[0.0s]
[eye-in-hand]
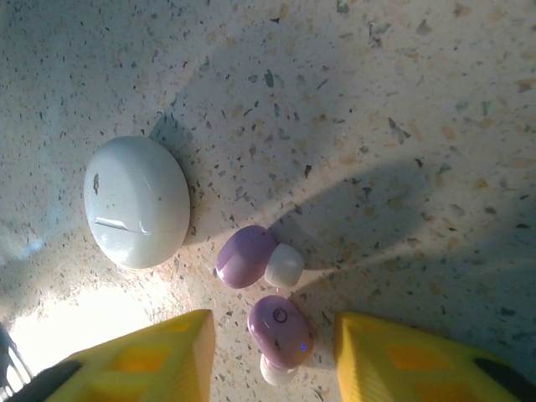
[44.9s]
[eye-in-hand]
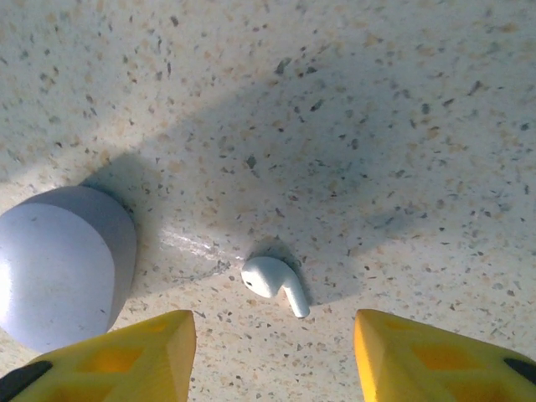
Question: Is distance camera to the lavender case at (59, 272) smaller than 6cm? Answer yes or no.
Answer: no

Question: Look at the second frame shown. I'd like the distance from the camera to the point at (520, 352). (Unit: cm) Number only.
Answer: 13.8

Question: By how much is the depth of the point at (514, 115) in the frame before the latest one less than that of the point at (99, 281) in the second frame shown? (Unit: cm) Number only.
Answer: 3.7

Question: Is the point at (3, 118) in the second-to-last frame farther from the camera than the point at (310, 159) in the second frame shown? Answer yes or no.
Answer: yes

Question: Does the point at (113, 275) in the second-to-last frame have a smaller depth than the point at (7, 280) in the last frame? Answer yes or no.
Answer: no

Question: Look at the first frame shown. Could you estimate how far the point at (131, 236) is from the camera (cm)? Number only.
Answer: 11.0

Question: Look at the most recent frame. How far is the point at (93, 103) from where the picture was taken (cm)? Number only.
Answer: 10.7

